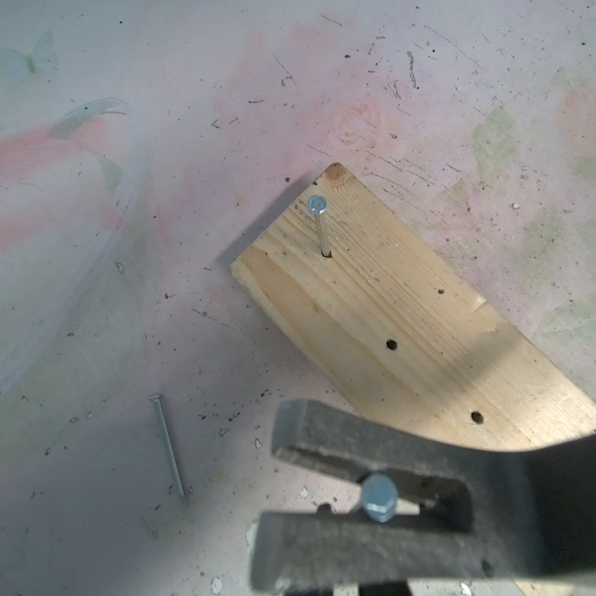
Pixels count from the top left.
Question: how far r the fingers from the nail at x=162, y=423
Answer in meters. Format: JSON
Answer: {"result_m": 0.140}

